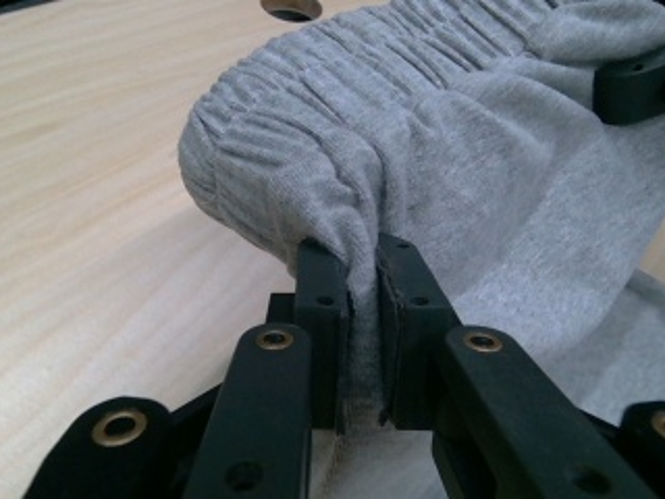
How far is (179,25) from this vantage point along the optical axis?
31.9 cm

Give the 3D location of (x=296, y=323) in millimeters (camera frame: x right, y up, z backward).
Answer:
(-6, -13, -79)

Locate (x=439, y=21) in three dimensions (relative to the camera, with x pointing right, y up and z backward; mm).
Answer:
(34, 73, -145)

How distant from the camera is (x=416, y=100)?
12.1cm

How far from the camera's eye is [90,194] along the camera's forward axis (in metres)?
0.225

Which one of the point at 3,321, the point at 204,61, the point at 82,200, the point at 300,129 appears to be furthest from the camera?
the point at 204,61

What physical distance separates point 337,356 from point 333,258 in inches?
0.86

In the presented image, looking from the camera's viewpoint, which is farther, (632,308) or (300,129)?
(632,308)

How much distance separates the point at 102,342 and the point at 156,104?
0.499 ft

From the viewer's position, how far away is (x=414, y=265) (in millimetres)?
92

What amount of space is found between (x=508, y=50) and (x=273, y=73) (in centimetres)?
7.9

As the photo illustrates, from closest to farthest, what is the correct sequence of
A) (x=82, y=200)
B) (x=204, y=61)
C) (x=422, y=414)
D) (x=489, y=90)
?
(x=422, y=414) < (x=489, y=90) < (x=82, y=200) < (x=204, y=61)

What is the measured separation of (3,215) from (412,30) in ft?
0.662

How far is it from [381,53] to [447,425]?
10.1 cm

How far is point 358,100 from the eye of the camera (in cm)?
11.3

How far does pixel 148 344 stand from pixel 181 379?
2.2cm

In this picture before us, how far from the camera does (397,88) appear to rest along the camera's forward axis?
0.123 m

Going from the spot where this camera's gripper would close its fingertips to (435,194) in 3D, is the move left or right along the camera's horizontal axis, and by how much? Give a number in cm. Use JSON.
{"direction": "right", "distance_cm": 2.0}

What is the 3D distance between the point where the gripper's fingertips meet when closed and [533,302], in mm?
58

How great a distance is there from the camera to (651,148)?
0.161m

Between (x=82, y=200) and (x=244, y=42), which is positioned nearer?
(x=82, y=200)

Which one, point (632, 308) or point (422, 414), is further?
point (632, 308)

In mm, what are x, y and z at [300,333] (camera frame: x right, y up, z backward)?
(-5, -14, -73)

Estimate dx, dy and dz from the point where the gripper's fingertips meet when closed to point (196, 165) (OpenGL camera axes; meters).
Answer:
(-0.041, 0.030, -0.003)

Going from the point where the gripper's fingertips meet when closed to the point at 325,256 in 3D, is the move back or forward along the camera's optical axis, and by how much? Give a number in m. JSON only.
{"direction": "back", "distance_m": 0.020}

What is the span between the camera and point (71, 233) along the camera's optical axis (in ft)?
0.690

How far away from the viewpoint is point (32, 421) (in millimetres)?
163
